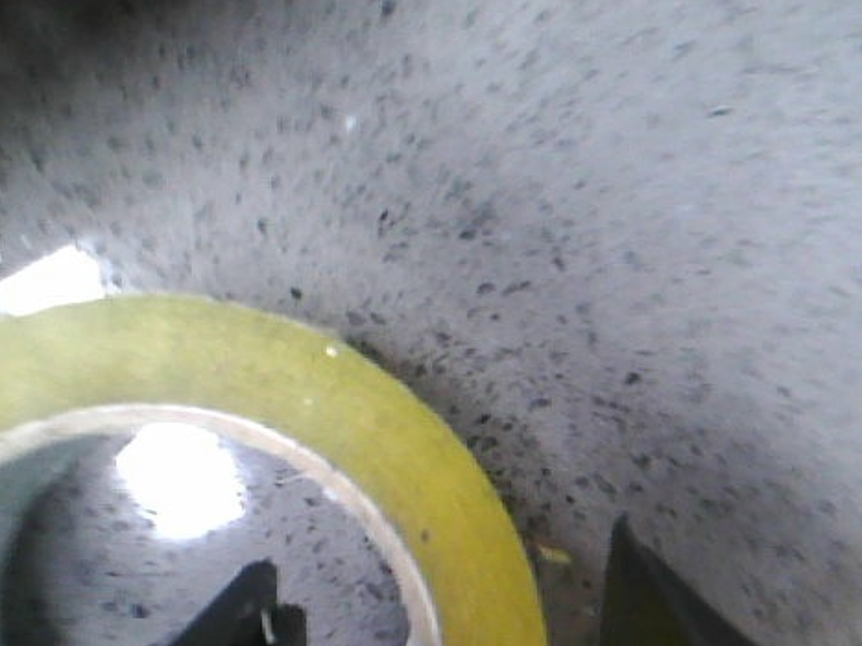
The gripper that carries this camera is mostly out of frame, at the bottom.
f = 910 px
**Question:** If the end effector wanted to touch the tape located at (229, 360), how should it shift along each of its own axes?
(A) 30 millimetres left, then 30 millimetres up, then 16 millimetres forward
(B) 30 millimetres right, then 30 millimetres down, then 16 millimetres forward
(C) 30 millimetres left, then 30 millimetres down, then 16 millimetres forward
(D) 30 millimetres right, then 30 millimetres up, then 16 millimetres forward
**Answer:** A

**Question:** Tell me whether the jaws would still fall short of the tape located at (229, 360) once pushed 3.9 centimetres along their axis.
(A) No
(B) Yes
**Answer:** A

